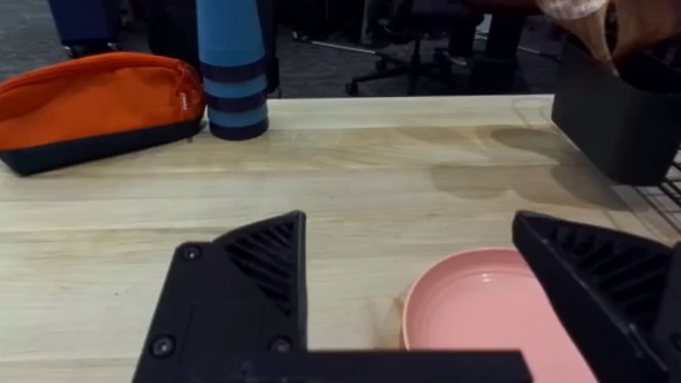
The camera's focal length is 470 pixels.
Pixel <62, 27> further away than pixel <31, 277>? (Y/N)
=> Y
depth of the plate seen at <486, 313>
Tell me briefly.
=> Around 36.1 cm.
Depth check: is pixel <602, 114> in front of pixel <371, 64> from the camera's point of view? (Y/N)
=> Y
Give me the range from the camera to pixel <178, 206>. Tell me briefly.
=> Roughly 43.9 cm.
